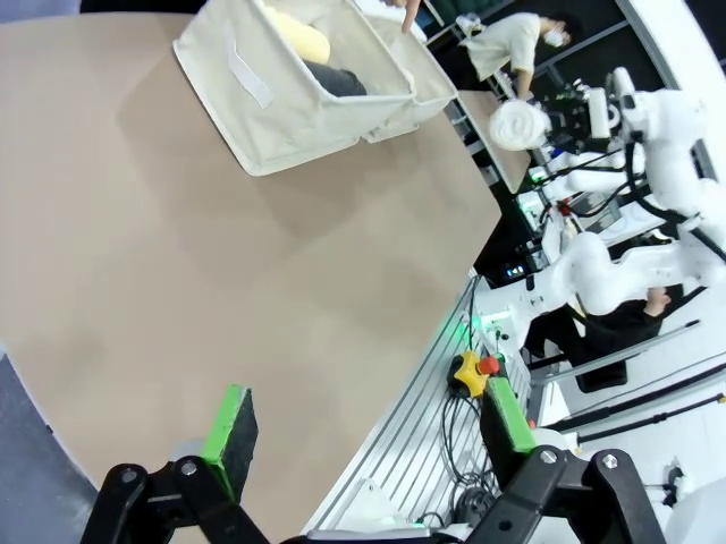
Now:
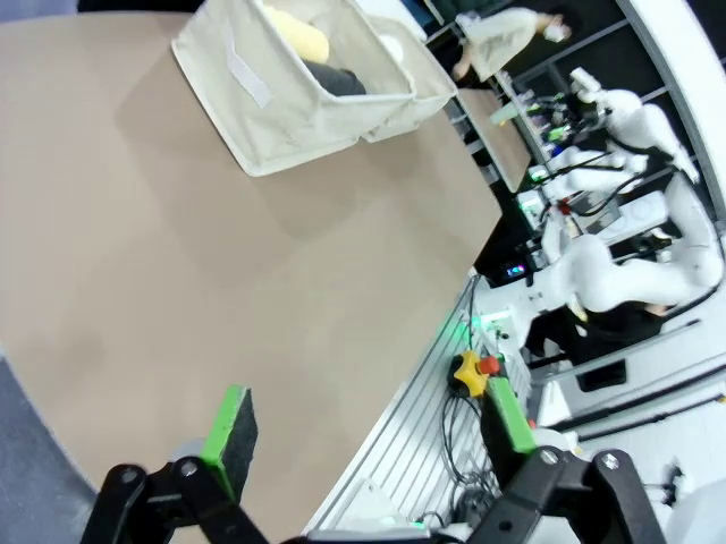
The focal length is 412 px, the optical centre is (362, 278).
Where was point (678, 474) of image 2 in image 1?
[679, 475]
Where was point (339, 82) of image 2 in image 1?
[340, 82]
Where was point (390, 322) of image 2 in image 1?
[391, 322]
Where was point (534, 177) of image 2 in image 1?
[535, 178]
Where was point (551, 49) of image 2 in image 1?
[552, 51]
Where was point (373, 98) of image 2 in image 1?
[374, 98]
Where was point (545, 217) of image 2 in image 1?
[545, 217]
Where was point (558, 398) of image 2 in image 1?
[558, 398]
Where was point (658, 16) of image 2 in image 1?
[658, 17]
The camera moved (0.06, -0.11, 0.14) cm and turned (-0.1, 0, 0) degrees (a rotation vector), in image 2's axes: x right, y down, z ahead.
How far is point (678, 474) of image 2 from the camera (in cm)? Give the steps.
Same point in image 1: (679, 475)
Lens distortion: too large to triangulate
Depth by eye: about 102.6 cm
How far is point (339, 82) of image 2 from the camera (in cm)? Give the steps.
Same point in image 1: (340, 82)
Lens distortion: too large to triangulate
Depth by eye: about 53.4 cm
